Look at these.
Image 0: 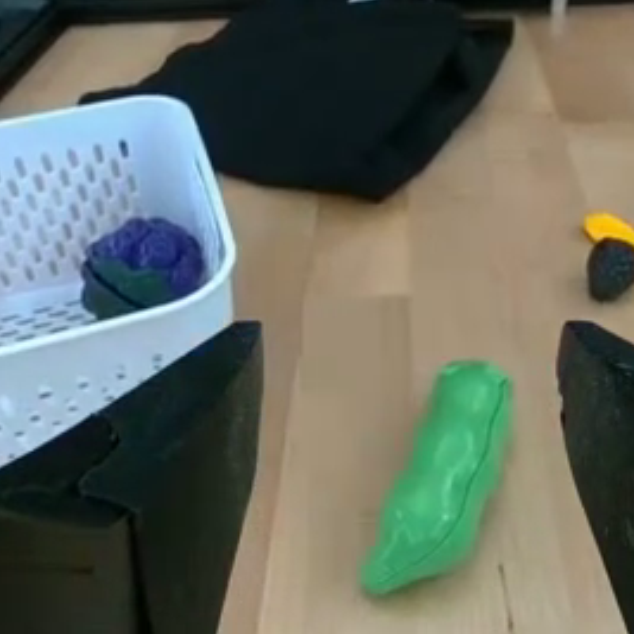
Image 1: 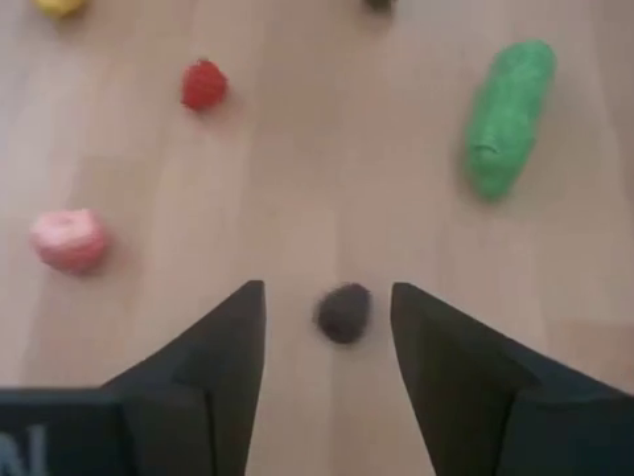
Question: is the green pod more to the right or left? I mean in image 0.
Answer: Right.

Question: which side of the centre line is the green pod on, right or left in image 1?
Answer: Right.

